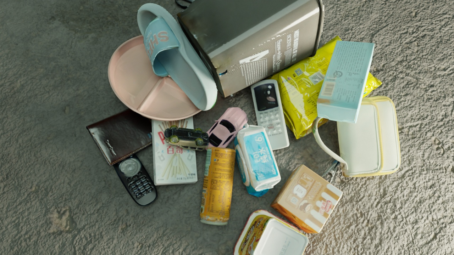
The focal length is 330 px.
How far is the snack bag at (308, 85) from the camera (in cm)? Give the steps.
Edge pixels: (288, 128), (371, 74)
True size ≈ 22.3 cm
Apparent size = √((371 - 288)² + (128 - 74)²) = 99 px
Distance = focal length × true size / apparent size = 330 × 22.3 / 99 = 74.3 cm
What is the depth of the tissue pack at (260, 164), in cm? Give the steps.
Edge pixels: (245, 125), (265, 192)
True size ≈ 14.2 cm
Apparent size = √((265 - 245)² + (192 - 125)²) = 70 px
Distance = focal length × true size / apparent size = 330 × 14.2 / 70 = 66.9 cm
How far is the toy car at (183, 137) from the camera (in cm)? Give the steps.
Edge pixels: (164, 135), (208, 140)
True size ≈ 9.0 cm
Apparent size = √((208 - 164)² + (140 - 135)²) = 44 px
Distance = focal length × true size / apparent size = 330 × 9.0 / 44 = 67.5 cm
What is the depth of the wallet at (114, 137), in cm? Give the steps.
Edge pixels: (97, 146), (150, 119)
True size ≈ 12.3 cm
Apparent size = √((150 - 97)² + (146 - 119)²) = 59 px
Distance = focal length × true size / apparent size = 330 × 12.3 / 59 = 68.8 cm
